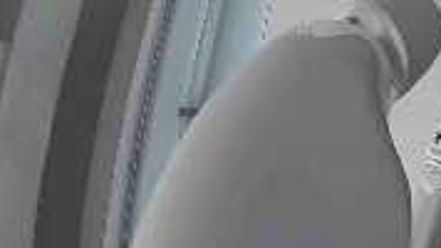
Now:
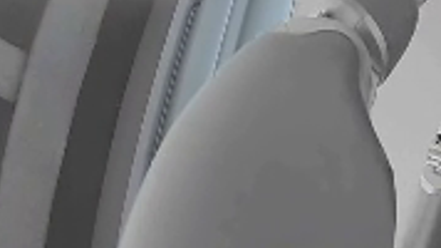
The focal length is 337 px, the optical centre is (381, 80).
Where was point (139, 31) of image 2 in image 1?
[120, 14]
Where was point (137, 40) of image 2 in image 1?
[119, 24]
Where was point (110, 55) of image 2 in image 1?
[92, 41]
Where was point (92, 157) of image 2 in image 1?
[78, 144]
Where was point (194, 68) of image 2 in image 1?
[176, 48]
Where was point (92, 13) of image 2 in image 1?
out of view
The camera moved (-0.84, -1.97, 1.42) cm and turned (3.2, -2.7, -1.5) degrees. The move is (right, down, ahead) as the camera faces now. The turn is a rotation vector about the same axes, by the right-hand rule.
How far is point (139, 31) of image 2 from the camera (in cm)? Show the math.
Match in image 1: (120, 14)
Lens distortion: too large to triangulate
Depth ~ 162.2 cm
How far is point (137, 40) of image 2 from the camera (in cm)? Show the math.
Match in image 1: (119, 24)
Lens distortion: too large to triangulate
Depth ~ 160.6 cm
